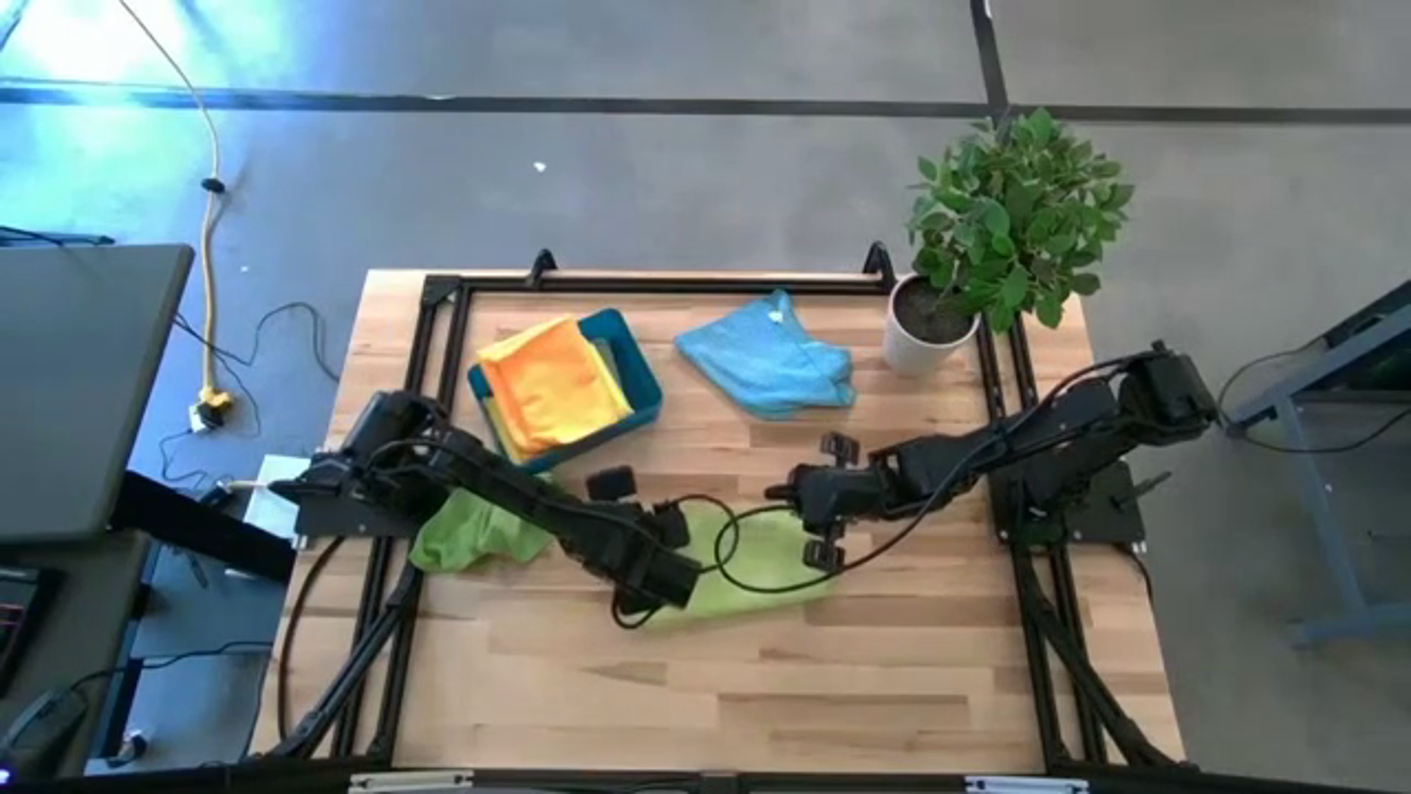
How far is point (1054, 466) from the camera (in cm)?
88.4
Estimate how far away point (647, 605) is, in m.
0.896
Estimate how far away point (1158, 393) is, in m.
0.680
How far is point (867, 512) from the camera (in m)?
0.797
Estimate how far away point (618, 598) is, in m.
0.898
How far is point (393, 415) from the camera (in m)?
0.683
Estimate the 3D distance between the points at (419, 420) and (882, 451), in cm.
49.9
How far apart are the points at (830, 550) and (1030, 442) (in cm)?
29.0
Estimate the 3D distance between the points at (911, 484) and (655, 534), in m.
0.289
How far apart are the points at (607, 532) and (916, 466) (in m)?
0.341
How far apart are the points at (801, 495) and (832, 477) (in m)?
0.093
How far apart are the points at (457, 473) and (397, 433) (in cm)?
8.0
